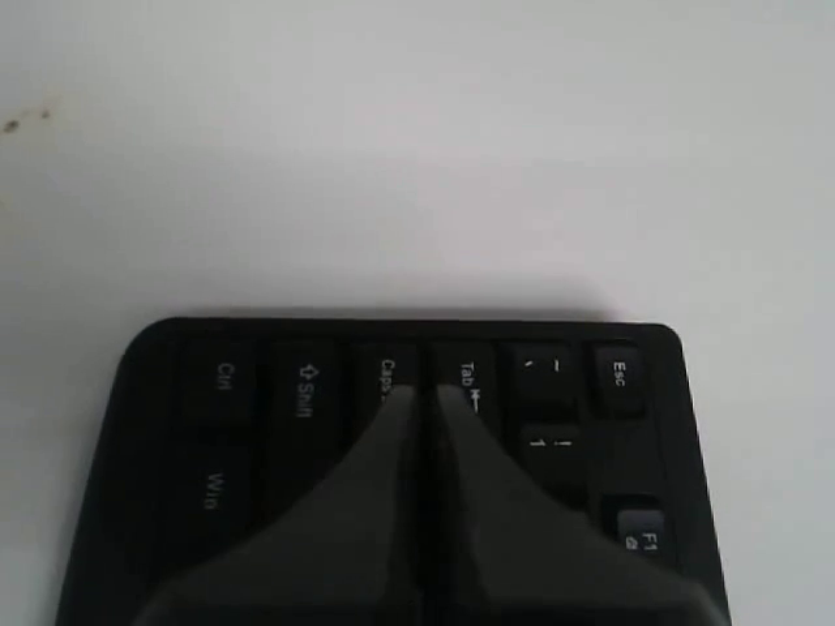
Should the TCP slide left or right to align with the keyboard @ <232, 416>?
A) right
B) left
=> B
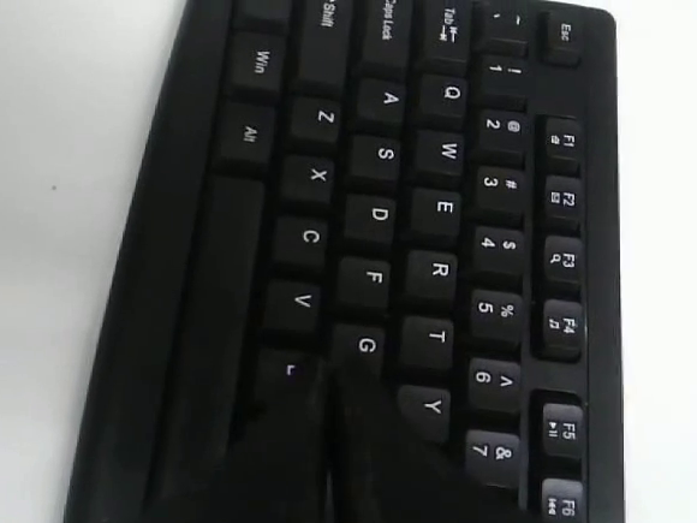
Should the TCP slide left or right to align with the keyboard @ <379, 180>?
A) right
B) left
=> A
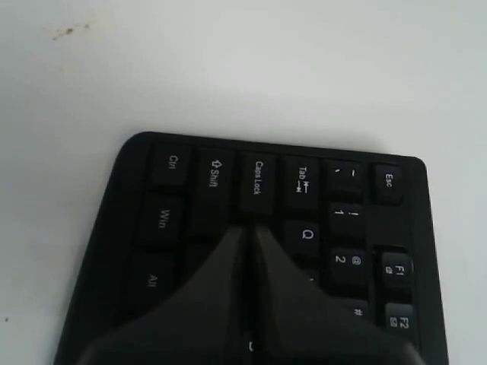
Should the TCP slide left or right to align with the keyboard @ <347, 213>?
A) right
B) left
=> A
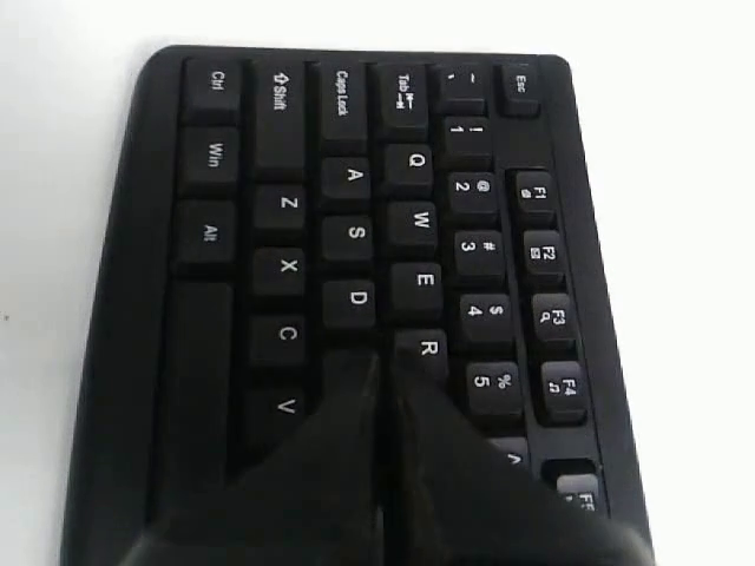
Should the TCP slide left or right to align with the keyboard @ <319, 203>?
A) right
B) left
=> B
